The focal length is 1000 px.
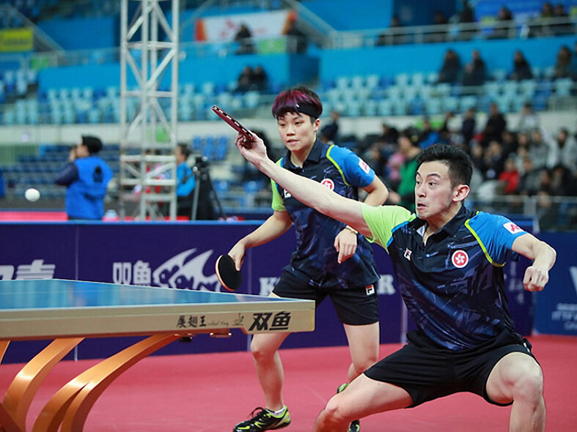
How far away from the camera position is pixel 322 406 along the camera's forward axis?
6667mm

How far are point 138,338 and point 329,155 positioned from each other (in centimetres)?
364

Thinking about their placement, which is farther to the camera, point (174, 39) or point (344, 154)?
point (174, 39)

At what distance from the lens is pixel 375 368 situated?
4.08 m

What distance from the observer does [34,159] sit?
990 inches

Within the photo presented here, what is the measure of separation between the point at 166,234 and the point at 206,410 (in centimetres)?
254

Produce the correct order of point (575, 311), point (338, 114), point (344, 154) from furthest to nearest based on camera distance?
point (338, 114)
point (575, 311)
point (344, 154)

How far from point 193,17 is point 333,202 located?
85.8 ft

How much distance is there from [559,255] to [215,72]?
16.2m

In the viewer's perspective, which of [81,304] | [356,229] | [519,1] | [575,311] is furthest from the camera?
[519,1]

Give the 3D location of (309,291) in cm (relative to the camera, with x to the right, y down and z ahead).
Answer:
(11, 41, 544)

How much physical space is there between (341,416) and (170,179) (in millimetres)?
9570

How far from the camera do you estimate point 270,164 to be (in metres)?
3.93

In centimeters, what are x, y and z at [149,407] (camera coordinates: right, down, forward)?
(-90, 124, 647)

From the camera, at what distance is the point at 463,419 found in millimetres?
6251

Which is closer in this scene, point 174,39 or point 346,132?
point 174,39

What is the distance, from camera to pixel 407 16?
2609 centimetres

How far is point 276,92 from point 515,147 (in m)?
8.25

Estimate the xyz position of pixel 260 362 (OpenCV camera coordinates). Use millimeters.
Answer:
(-148, 783, 5329)

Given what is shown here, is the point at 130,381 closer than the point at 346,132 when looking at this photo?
Yes

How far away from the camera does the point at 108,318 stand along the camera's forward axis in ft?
10.4

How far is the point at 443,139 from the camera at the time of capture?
53.5ft

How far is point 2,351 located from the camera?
4457mm
